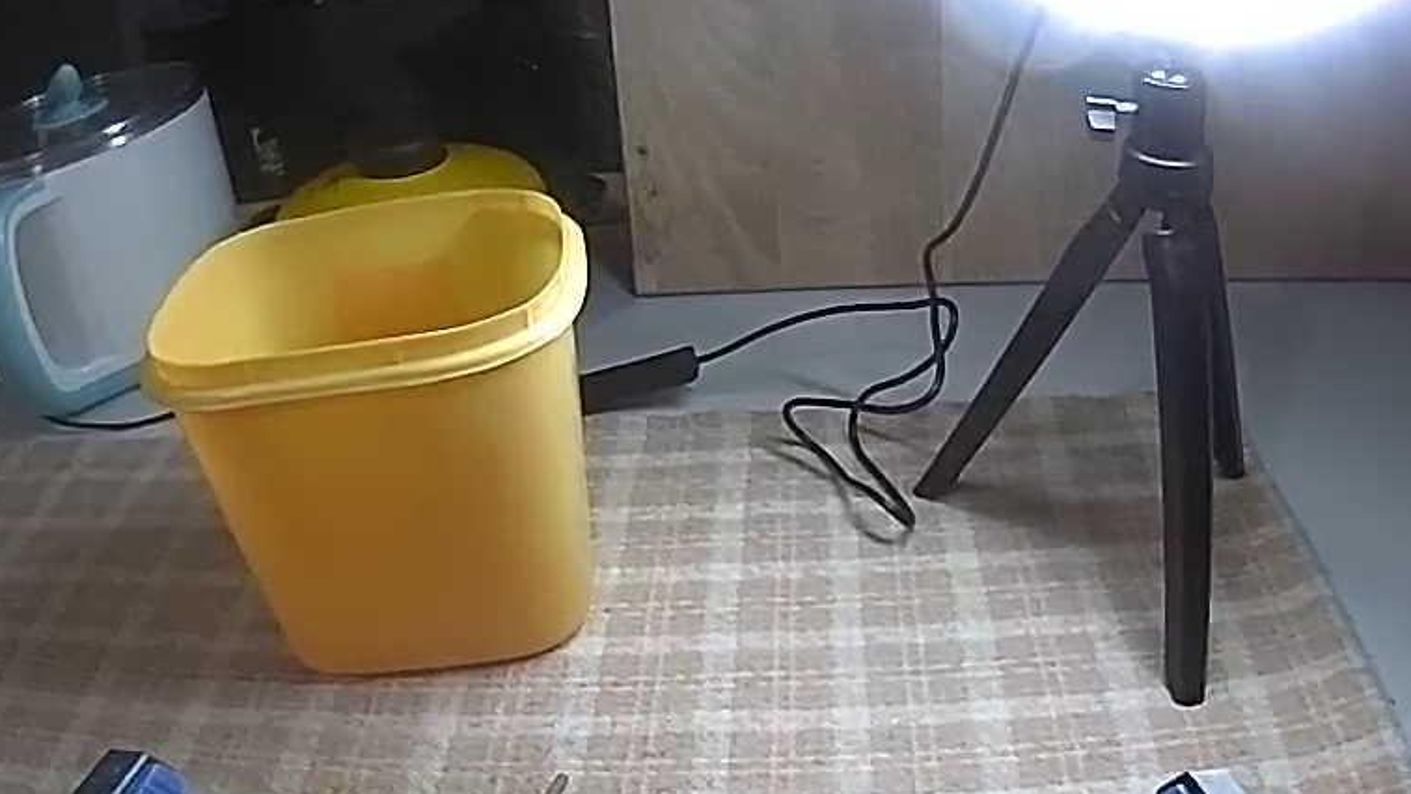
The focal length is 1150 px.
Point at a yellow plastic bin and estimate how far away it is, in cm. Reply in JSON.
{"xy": [362, 371], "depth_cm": 32.7}
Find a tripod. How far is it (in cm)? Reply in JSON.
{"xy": [1160, 196], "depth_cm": 34.2}
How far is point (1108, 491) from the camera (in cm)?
46.4
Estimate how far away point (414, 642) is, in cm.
40.2
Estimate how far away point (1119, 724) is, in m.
0.359
